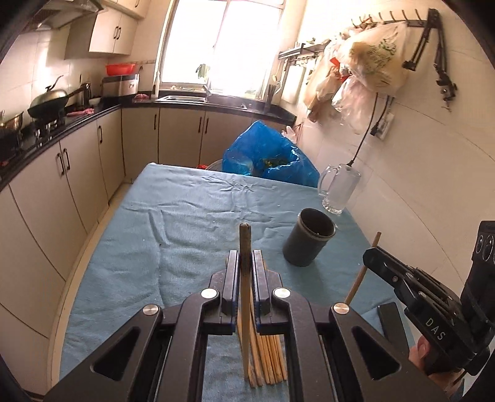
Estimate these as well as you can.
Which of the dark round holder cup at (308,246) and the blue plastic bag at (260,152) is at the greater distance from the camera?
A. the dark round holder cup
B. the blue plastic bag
B. the blue plastic bag
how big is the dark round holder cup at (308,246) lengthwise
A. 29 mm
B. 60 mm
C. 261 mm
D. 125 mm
D. 125 mm
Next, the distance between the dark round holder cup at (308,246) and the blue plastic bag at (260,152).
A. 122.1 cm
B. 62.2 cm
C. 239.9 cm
B. 62.2 cm
